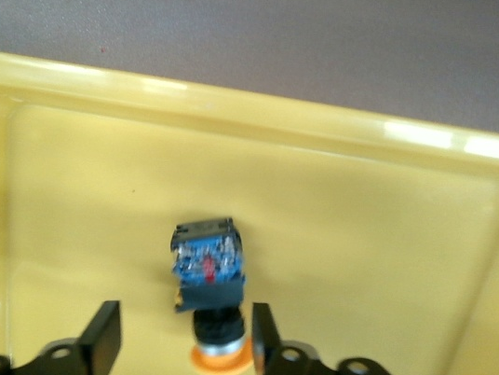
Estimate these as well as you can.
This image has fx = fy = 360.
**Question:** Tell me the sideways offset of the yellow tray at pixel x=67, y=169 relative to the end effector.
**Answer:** For the fingers to line up with the yellow tray at pixel x=67, y=169, the hand should shift 0.070 metres left.

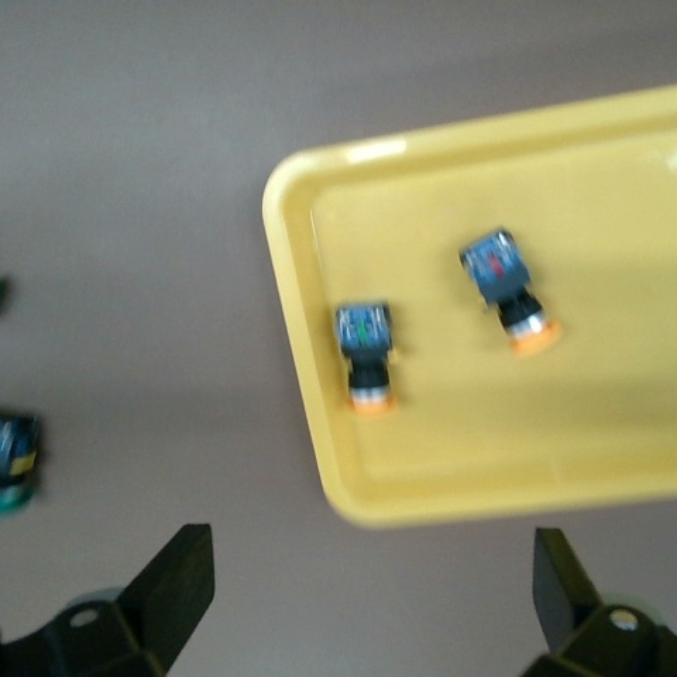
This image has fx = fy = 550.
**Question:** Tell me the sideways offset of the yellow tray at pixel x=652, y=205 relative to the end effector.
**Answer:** For the fingers to line up with the yellow tray at pixel x=652, y=205, the hand should shift 0.170 metres right.

